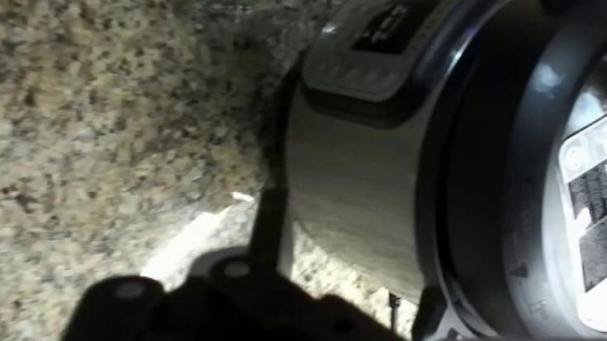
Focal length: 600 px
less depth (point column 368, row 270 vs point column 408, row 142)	Point column 408, row 142.
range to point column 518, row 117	27.7 centimeters.
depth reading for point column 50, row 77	37.7 centimeters.
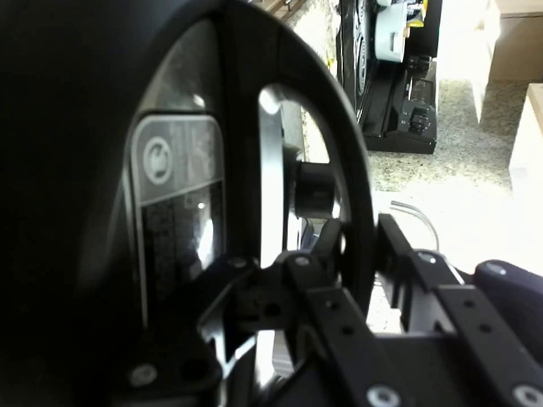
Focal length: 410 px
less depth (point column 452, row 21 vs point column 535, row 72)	Point column 535, row 72.
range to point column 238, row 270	12.3 centimeters.
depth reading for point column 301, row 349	10.7 centimeters.
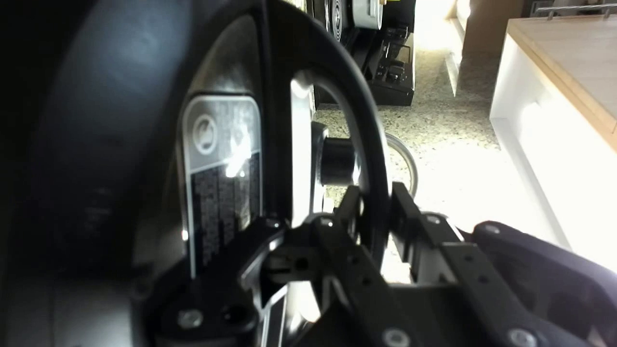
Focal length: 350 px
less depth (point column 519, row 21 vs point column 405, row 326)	Point column 405, row 326.
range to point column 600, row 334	8.9 centimeters.
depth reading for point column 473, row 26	168.4 centimeters.
